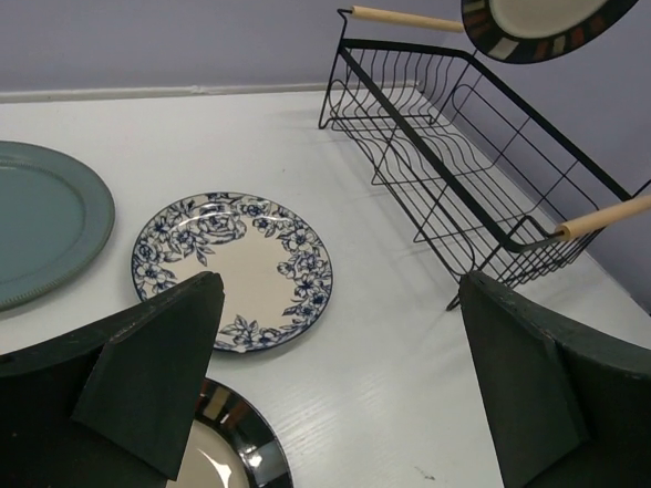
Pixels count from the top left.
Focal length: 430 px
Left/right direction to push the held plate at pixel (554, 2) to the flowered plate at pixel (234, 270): left.
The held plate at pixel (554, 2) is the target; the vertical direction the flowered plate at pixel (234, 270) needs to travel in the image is up.
